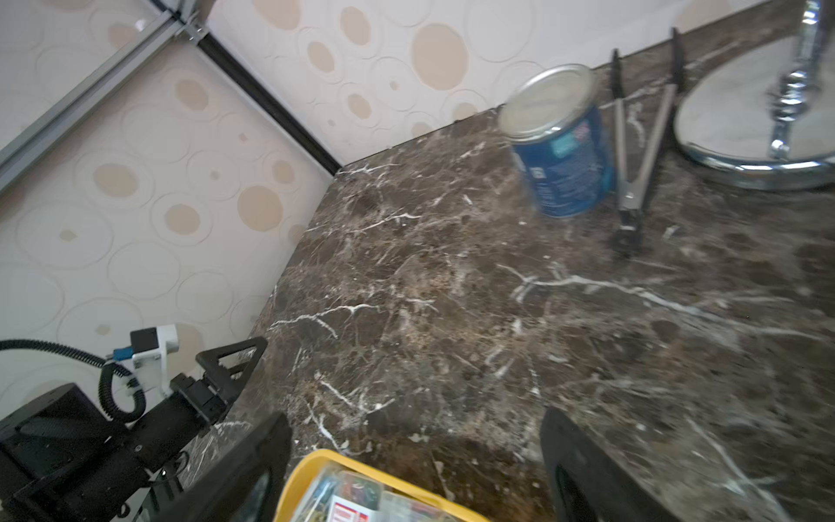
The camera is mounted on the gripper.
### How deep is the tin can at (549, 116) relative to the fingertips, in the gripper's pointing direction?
0.214 m more.

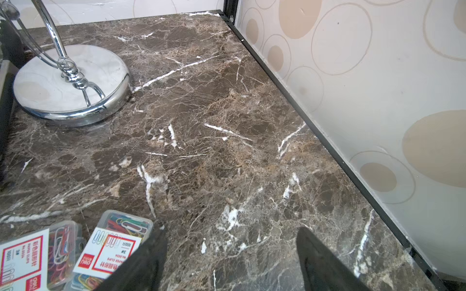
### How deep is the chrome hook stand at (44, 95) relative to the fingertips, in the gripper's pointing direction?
0.162 m more.

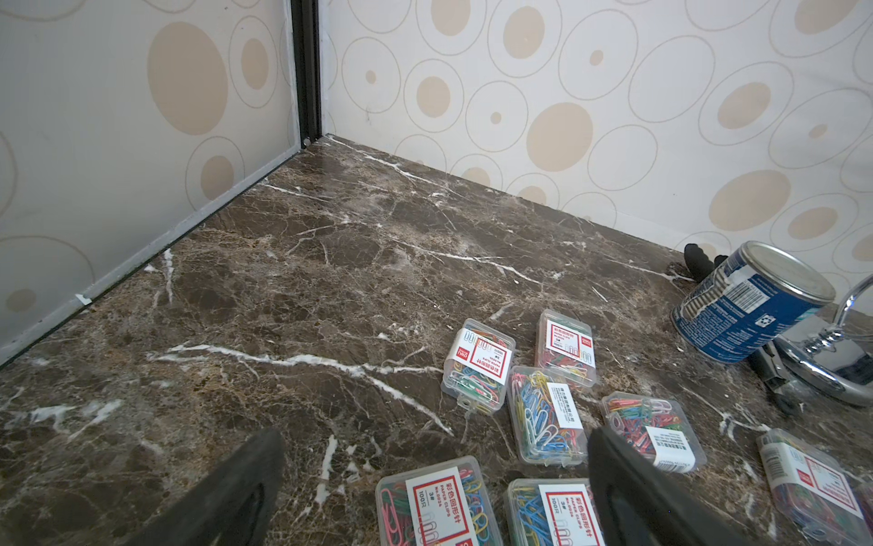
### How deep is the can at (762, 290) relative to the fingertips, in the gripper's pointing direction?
0.210 m more.

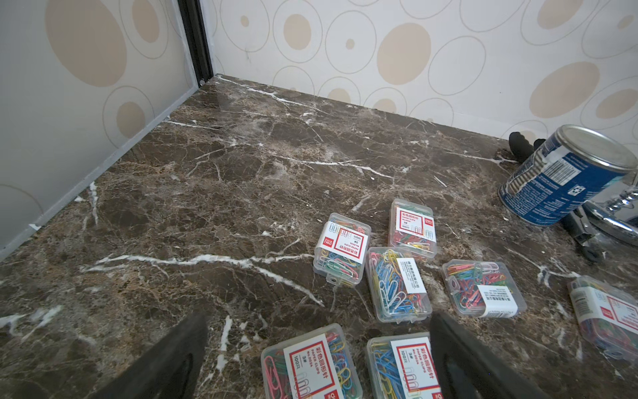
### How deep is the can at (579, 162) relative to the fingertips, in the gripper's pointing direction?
0.200 m more.

